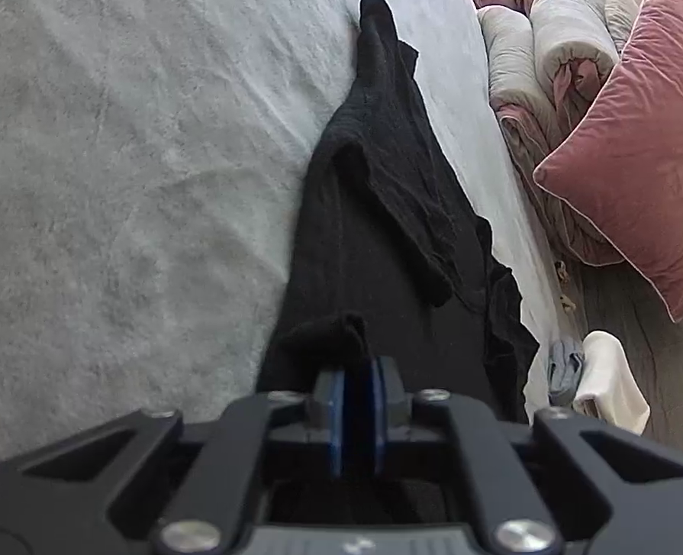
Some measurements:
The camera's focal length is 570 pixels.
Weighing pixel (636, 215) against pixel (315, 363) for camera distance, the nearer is pixel (315, 363).
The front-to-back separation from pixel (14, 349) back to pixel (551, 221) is one hundred one centimetres.
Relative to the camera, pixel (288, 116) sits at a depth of twenty-one centimetres.
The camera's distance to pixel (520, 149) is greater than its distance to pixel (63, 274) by eighty-nine centimetres.
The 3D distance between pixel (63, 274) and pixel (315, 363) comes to eight centimetres.
